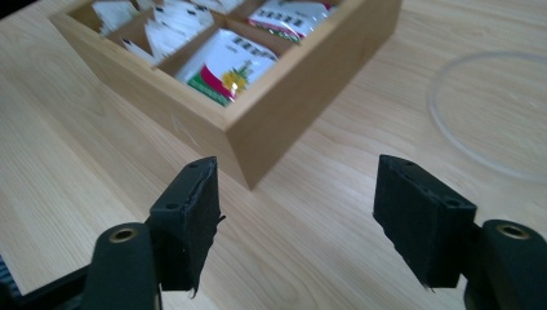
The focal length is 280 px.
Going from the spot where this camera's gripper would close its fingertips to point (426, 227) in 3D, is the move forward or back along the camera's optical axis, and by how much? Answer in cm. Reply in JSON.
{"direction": "back", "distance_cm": 4.0}

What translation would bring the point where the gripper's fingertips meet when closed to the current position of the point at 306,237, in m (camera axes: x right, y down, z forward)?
(0.014, 0.049, 0.076)

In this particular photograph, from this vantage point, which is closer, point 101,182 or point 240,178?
point 240,178

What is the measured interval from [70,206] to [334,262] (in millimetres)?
211

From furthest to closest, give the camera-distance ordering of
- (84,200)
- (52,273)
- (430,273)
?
(84,200) > (52,273) > (430,273)

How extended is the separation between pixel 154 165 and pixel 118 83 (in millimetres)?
84

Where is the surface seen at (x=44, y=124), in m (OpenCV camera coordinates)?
(-0.231, -0.030, 0.281)

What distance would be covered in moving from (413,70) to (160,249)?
0.270 m

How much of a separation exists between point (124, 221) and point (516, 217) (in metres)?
0.272

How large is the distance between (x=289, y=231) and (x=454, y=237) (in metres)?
0.132

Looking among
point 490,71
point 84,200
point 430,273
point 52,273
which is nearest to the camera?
point 430,273

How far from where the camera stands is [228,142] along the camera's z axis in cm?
16.0

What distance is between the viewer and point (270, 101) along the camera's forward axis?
0.171 meters

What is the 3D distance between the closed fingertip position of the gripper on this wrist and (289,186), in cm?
9.9

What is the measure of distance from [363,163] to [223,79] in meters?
0.120

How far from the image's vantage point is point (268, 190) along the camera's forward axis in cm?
21.0

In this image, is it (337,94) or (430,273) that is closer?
(430,273)

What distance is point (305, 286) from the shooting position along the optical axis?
0.172 meters

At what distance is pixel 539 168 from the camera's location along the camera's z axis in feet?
0.643

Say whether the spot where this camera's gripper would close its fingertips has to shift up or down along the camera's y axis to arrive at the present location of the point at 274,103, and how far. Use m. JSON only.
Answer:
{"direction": "up", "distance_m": 0.038}

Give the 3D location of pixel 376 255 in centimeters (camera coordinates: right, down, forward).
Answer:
(6.5, 6.4, 17.7)

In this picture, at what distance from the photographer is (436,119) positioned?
0.750 ft

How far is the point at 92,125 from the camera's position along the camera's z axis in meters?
0.272

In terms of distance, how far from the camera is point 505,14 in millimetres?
288

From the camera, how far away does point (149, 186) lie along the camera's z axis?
22.6 cm

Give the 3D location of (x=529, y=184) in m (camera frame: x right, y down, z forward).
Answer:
(0.176, 0.020, 0.191)

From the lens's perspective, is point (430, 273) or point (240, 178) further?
point (240, 178)
